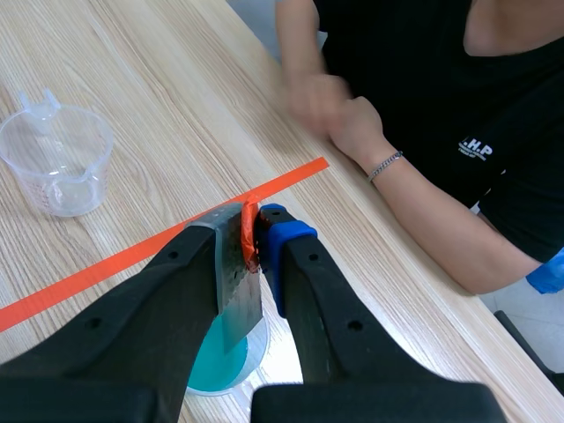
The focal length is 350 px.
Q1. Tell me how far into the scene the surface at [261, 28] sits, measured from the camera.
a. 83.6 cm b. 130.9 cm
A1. a

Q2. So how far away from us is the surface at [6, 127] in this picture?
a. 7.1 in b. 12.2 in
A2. b

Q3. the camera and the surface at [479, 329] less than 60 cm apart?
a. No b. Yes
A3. b

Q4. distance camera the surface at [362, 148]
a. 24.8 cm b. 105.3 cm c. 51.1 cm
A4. c

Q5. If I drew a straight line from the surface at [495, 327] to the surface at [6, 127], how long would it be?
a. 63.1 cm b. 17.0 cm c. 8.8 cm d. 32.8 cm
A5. a

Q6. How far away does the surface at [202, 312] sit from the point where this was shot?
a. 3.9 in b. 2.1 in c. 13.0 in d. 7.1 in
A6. a

